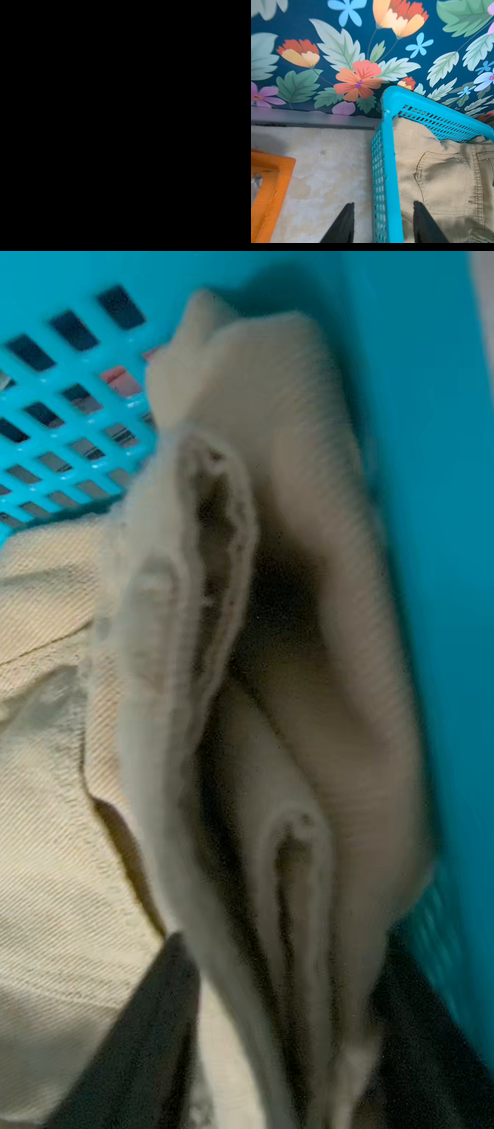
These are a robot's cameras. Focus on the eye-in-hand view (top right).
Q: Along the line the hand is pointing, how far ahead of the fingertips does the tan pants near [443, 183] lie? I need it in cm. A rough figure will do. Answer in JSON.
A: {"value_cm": 14}
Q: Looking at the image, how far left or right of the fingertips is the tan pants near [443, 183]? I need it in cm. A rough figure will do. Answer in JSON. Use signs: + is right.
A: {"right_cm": 11}
